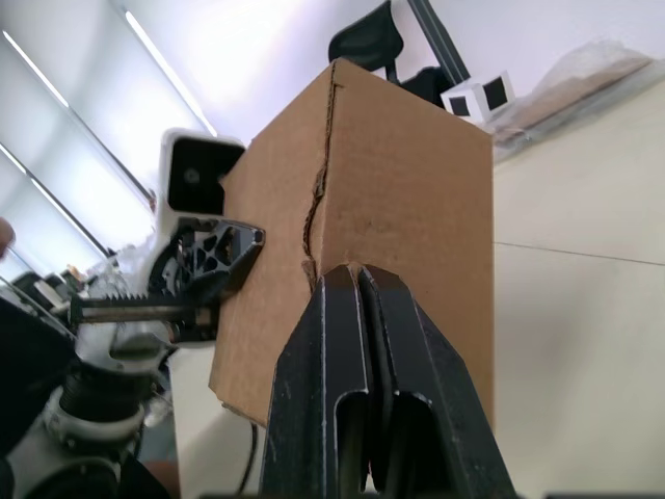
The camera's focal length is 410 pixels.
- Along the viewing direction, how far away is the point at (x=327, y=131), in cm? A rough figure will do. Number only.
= 11
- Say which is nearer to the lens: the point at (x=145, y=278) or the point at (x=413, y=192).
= point at (x=413, y=192)
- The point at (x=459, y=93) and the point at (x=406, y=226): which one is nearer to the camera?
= point at (x=406, y=226)
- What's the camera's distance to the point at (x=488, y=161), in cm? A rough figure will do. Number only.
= 14
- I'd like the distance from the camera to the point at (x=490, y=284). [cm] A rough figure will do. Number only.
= 13
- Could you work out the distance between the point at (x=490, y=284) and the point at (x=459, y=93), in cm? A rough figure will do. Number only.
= 58
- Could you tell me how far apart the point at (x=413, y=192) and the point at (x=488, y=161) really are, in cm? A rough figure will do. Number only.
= 4
